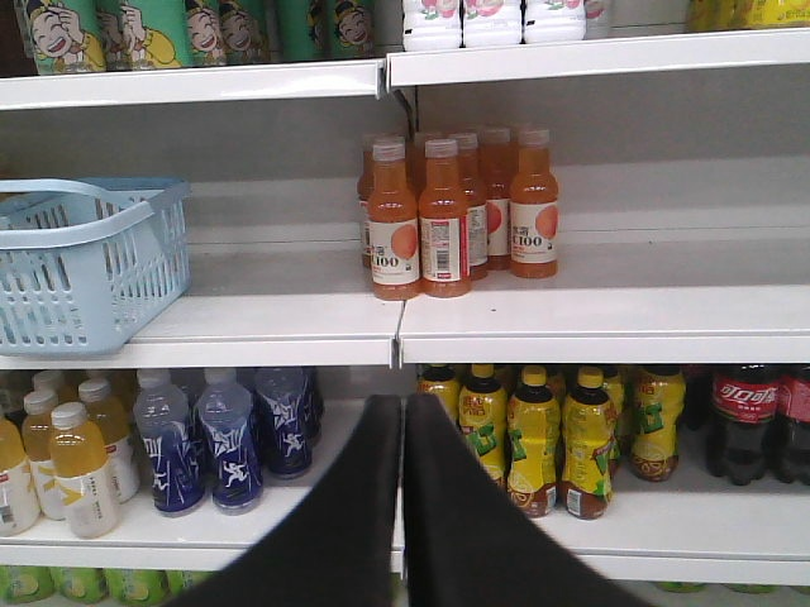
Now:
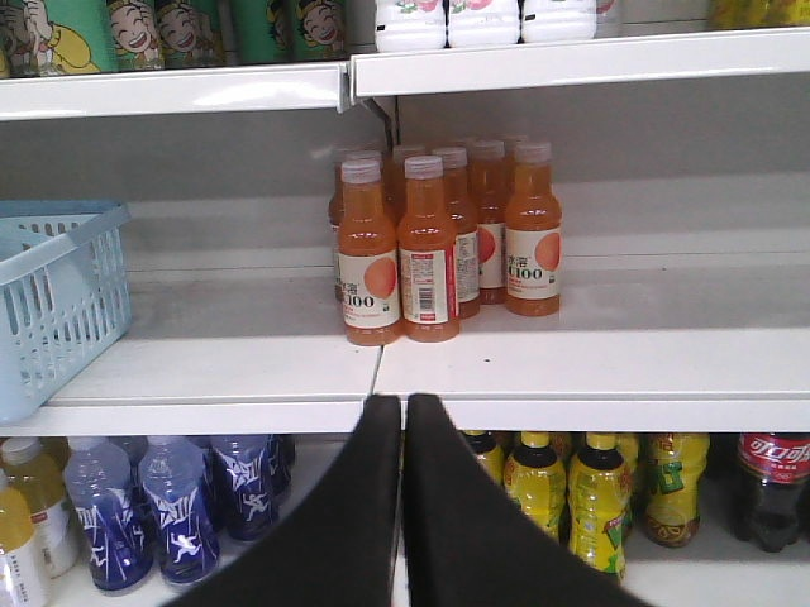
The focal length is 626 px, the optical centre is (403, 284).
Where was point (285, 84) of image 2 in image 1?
[334, 76]
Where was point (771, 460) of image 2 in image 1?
[738, 403]
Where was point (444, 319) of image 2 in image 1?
[458, 277]
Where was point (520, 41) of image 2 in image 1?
[523, 42]
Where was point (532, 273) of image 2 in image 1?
[532, 241]
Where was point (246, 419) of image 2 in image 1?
[294, 354]
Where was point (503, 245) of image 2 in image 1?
[508, 218]
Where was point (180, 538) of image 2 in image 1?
[231, 465]
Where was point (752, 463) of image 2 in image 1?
[722, 406]
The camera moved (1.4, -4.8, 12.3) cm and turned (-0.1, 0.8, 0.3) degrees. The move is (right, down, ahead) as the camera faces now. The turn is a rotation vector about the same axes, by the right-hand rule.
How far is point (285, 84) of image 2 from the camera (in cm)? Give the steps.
Same point in image 1: (334, 76)
Lens distortion: small
Without the rotation = (334, 76) rotated by (0.1, -0.8, -0.3) degrees = (324, 75)
Shift in x = 324 - 285 = 39 px
Pixels from centre = 324 - 403 = -79 px
Depth = (focal length · move right - pixels from centre · move ahead) / shift = (626 · 1.4 - (-79) · 12.3) / 39 = (876.4 - (-971.7)) / 39 = 1848.1 / 39 = 47.4 cm
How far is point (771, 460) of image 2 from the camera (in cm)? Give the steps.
Same point in image 1: (738, 403)
Lens distortion: small
Without the rotation = (738, 403) rotated by (0.1, -0.8, -0.3) degrees = (727, 399)
Shift in y = 399 - 460 = -61 px
Pixels from centre = 399 - 284 = 115 px
Depth = (focal length · move down - pixels from centre · move ahead) / shift = (626 · (-4.8) - 115 · 12.3) / (-61) = (-3004.8 - 1414.5) / (-61) = -4419.3 / (-61) = 72.4 cm
